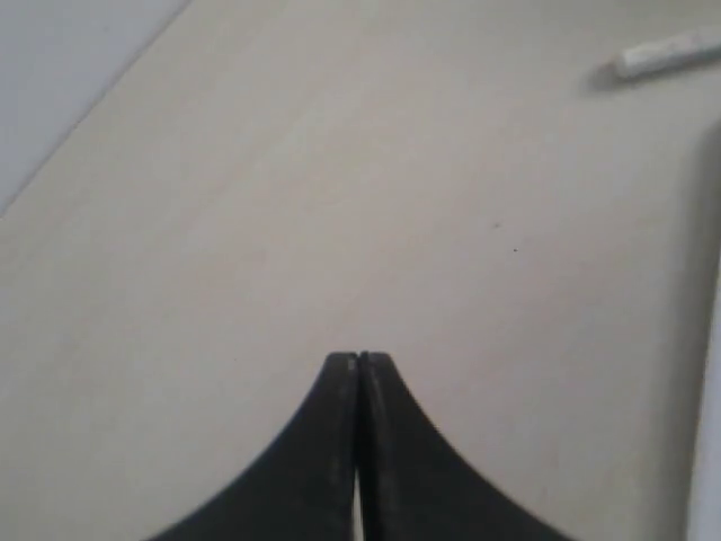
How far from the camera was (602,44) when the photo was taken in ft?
0.96

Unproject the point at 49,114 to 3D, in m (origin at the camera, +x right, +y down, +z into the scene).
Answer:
(-0.194, -0.082, 0.351)

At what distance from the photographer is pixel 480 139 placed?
31.0 centimetres

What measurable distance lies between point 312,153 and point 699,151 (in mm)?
207

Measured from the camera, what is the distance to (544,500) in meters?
0.30

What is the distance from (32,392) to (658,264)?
1.355ft

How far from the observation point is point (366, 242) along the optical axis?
0.33m

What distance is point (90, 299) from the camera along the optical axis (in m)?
0.38

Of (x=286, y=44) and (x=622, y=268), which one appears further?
(x=286, y=44)

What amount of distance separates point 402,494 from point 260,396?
296 millimetres

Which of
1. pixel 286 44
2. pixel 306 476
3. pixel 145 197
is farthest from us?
pixel 145 197

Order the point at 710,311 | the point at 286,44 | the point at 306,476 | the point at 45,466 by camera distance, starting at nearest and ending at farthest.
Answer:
the point at 306,476
the point at 710,311
the point at 286,44
the point at 45,466

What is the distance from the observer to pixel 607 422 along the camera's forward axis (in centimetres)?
29.5

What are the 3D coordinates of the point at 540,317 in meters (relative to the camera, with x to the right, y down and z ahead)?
(0.099, 0.039, 0.303)

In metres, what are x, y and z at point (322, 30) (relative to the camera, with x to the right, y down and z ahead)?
(-0.022, -0.129, 0.335)

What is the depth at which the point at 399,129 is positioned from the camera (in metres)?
0.32

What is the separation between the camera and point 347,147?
0.33m

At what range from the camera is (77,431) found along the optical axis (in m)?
0.39

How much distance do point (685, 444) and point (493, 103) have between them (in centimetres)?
20.3

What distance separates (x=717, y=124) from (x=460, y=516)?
28.8 centimetres

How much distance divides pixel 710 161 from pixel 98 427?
40.5cm

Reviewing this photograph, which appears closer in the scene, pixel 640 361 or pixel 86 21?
pixel 640 361

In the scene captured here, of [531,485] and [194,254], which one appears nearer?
[531,485]
